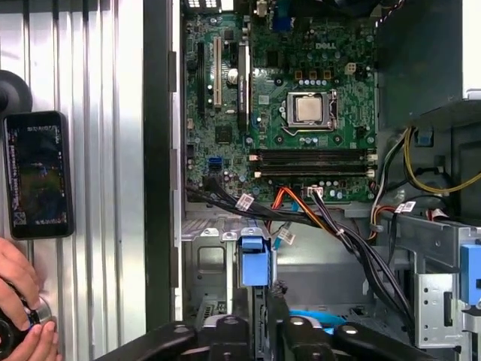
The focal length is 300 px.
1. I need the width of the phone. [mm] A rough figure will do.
81 mm
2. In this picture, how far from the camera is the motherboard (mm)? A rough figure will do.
381 mm
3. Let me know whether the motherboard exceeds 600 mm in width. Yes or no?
no
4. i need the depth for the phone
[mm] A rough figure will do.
385 mm
